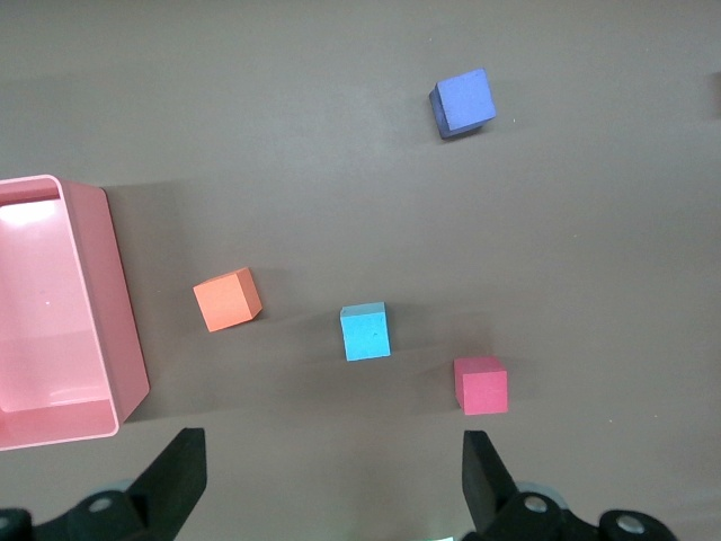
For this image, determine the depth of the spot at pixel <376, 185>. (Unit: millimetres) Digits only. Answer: 592
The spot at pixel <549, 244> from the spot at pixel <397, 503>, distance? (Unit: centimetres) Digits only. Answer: 45.1
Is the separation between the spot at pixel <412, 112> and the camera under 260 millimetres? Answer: No.
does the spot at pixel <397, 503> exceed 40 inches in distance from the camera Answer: No.
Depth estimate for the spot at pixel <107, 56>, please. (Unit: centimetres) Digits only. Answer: 56.2
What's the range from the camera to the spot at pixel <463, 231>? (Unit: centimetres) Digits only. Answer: 60.3
